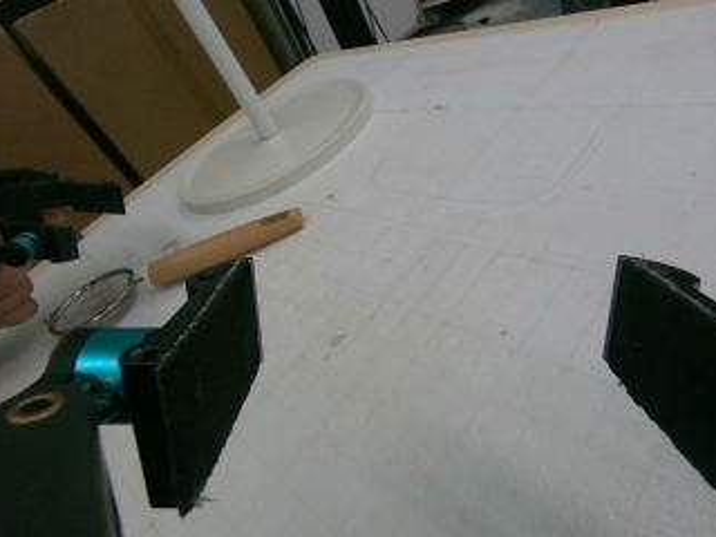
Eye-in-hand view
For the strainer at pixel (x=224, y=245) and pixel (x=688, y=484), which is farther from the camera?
The strainer at pixel (x=224, y=245)
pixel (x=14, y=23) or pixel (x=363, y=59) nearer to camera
Pixel (x=363, y=59)
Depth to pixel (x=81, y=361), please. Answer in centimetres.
7.7 centimetres
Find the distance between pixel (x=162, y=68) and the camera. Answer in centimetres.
172.5 centimetres
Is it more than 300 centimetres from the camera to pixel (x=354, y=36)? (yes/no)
No
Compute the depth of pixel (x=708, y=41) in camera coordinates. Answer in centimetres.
28.9 centimetres
